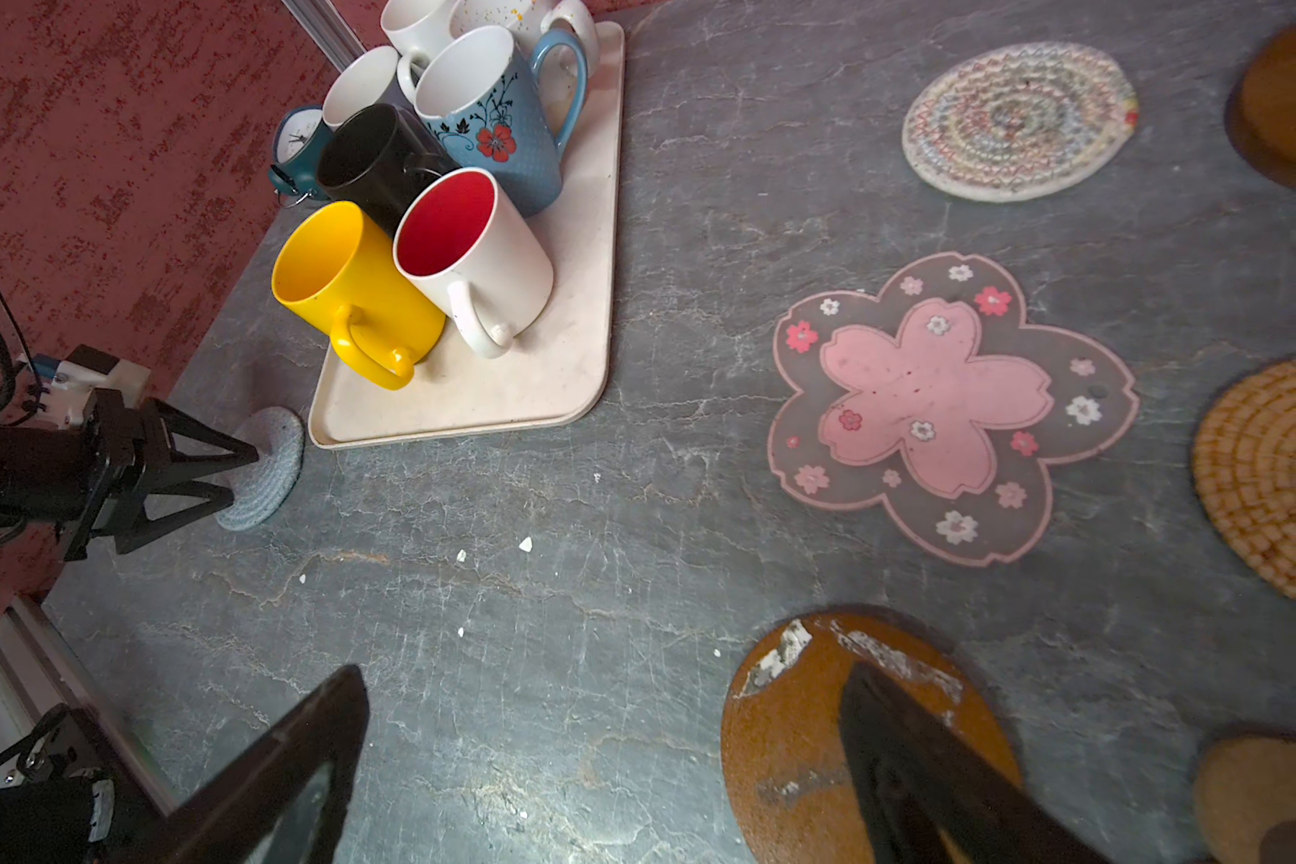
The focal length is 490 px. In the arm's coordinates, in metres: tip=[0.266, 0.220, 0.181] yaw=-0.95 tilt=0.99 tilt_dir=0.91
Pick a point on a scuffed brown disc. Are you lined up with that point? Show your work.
Scuffed brown disc: pixel (794, 805)
Where the gripper would land if it went straight down: (729, 685)
Offset right in the image ≈ 0.021 m
Offset up in the image ≈ -0.042 m
Image right, in the arm's axes = (cos(yaw), sin(yaw)) = (cos(-0.95), sin(-0.95)) = (0.582, -0.813)
Image up, in the arm's axes = (-sin(yaw), cos(yaw)) = (0.813, 0.582)
Move = offset right · image right + offset up · image up = 0.021 · (0.582, -0.813) + (-0.042) · (0.813, 0.582) = (-0.022, -0.042) m
Target = tip + move = (0.266, 0.220) + (-0.022, -0.042) = (0.244, 0.178) m
Length of the move = √((-0.022)² + (-0.042)²) = 0.047 m
Lined up (within 0.02 m)? 0.047 ≥ 0.02, so no
